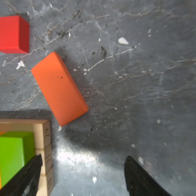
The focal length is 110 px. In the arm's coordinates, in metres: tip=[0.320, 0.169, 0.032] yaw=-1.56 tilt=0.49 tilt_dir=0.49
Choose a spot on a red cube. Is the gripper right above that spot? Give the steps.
Red cube: at (10, 33)
Going straight down, the gripper lands at: (86, 149)
Error right in the image ~ -0.070 m
Error up in the image ~ 0.109 m
Image right, in the arm's axes = (cos(yaw), sin(yaw)) = (cos(-1.56), sin(-1.56)) = (0.011, -1.000)
Image up, in the arm's axes = (-sin(yaw), cos(yaw)) = (1.000, 0.011)
Move = error right * image right + error up * image up = -0.070 * (0.011, -1.000) + 0.109 * (1.000, 0.011) = (0.108, 0.071) m
New position = tip + move = (0.320, 0.169) + (0.108, 0.071) = (0.428, 0.240) m
Length of the move = sqrt(0.108**2 + 0.071**2) = 0.129 m
Lined up (within 0.02 m)? 0.129 >= 0.02, so no
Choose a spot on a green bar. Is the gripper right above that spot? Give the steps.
Green bar: at (12, 153)
Going straight down, the gripper lands at: (86, 149)
Error right in the image ~ -0.063 m
Error up in the image ~ 0.004 m
Image right, in the arm's axes = (cos(yaw), sin(yaw)) = (cos(-1.56), sin(-1.56)) = (0.011, -1.000)
Image up, in the arm's axes = (-sin(yaw), cos(yaw)) = (1.000, 0.011)
Move = error right * image right + error up * image up = -0.063 * (0.011, -1.000) + 0.004 * (1.000, 0.011) = (0.003, 0.063) m
New position = tip + move = (0.320, 0.169) + (0.003, 0.063) = (0.323, 0.232) m
Length of the move = sqrt(0.003**2 + 0.063**2) = 0.063 m
Lined up (within 0.02 m)? 0.063 >= 0.02, so no
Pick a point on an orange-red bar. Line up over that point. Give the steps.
Orange-red bar: at (58, 88)
Going straight down, the gripper lands at: (86, 149)
Error right in the image ~ -0.021 m
Error up in the image ~ 0.058 m
Image right, in the arm's axes = (cos(yaw), sin(yaw)) = (cos(-1.56), sin(-1.56)) = (0.011, -1.000)
Image up, in the arm's axes = (-sin(yaw), cos(yaw)) = (1.000, 0.011)
Move = error right * image right + error up * image up = -0.021 * (0.011, -1.000) + 0.058 * (1.000, 0.011) = (0.058, 0.022) m
New position = tip + move = (0.320, 0.169) + (0.058, 0.022) = (0.378, 0.191) m
Length of the move = sqrt(0.058**2 + 0.022**2) = 0.062 m
Lined up before moving (within 0.02 m)? 0.062 >= 0.02, so no
